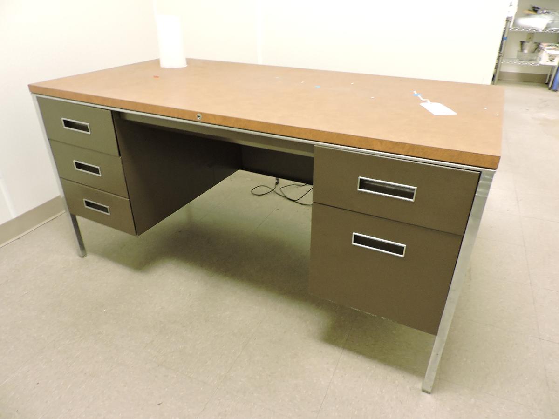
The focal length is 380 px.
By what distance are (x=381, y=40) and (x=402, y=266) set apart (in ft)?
4.44

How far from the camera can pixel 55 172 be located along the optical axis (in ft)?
5.30

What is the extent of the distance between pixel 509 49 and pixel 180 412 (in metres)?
6.41

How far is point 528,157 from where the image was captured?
2922mm

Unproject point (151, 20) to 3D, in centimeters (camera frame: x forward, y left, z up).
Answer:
(252, 84, 125)

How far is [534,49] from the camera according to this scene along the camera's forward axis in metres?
5.30

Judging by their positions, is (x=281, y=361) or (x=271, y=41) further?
(x=271, y=41)

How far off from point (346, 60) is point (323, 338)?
1448 mm

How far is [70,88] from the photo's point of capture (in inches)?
56.2

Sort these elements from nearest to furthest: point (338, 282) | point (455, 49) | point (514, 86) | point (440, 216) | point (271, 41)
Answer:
point (440, 216) → point (338, 282) → point (455, 49) → point (271, 41) → point (514, 86)

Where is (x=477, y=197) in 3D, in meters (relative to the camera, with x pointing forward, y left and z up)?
(0.87, -0.45, 0.03)

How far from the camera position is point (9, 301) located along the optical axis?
1570 millimetres

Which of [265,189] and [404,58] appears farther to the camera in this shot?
[265,189]

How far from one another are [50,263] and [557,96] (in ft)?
18.2

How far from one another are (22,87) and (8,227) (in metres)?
0.70

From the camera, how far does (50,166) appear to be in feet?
6.84

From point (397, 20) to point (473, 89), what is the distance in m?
0.69

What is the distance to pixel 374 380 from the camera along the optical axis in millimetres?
1239

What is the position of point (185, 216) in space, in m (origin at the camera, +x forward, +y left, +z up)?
(2.17, 0.53, -0.04)

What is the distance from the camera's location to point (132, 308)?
5.02 feet

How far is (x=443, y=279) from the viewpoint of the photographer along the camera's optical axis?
1.00 metres

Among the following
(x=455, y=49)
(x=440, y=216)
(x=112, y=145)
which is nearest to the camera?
(x=440, y=216)

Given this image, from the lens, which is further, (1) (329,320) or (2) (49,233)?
(2) (49,233)
